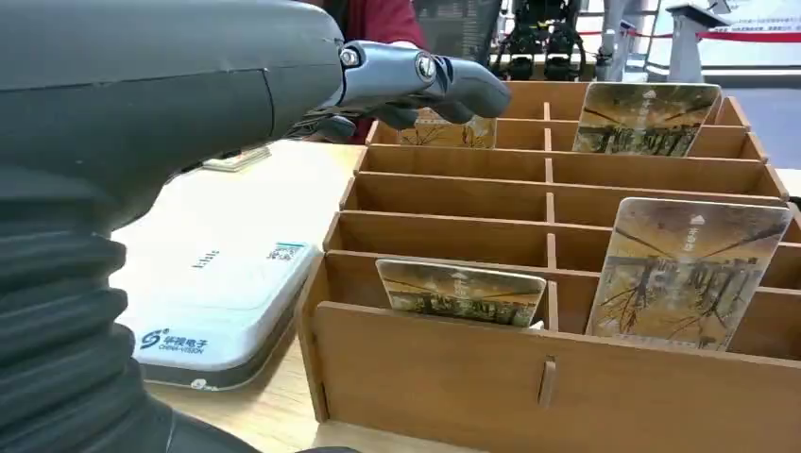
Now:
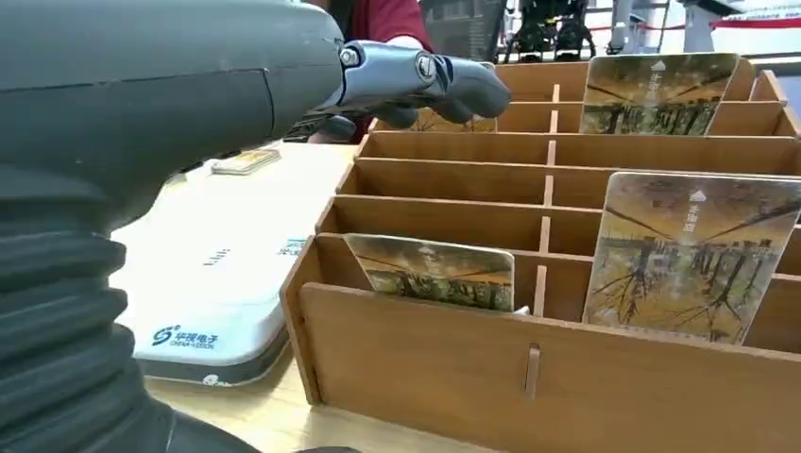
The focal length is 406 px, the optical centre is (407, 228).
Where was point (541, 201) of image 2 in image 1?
[544, 218]
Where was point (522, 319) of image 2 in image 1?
[539, 334]
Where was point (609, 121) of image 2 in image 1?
[601, 141]
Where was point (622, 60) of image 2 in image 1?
[617, 87]
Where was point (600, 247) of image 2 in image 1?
[607, 265]
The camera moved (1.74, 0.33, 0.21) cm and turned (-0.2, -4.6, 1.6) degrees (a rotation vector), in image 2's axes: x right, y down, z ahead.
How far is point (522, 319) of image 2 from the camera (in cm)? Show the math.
Match in image 1: (539, 334)
Lens distortion: small
Without the rotation = (539, 334) rotated by (0.2, 4.6, -1.6) degrees = (579, 331)
Disparity in x = 579 - 522 = 57 px
Pixels from centre = 579 - 407 = 172 px
Depth = (focal length × move right - pixels from centre × move ahead) / disparity = (406 × 1.74 - 172 × 0.21) / 57 = (706.44 - 36.12) / 57 = 670.32 / 57 = 11.8 cm
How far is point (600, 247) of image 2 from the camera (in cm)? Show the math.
Match in image 1: (607, 265)
Lens distortion: small
Without the rotation = (607, 265) rotated by (0.2, 4.6, -1.6) degrees = (650, 259)
Disparity in x = 650 - 600 = 50 px
Pixels from centre = 650 - 407 = 243 px
Depth = (focal length × move right - pixels from centre × move ahead) / disparity = (406 × 1.74 - 243 × 0.21) / 50 = (706.44 - 51.03) / 50 = 655.41 / 50 = 13.1 cm
